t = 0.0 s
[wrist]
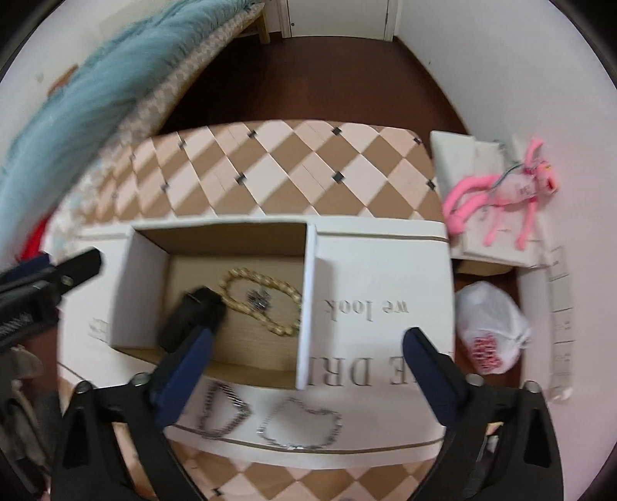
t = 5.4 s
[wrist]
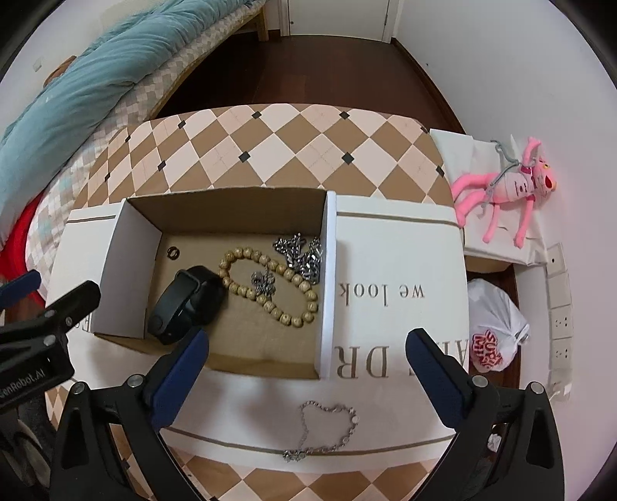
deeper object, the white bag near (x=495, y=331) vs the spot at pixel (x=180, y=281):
the white bag near (x=495, y=331)
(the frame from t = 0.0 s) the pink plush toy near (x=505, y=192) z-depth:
47.0 centimeters
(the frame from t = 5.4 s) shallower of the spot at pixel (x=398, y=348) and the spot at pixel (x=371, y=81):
the spot at pixel (x=398, y=348)
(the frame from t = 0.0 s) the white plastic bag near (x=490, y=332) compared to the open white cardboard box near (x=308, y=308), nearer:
the open white cardboard box
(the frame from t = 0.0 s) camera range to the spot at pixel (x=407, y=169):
27.0 centimeters
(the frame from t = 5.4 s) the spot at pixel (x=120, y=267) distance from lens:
15.8 centimeters
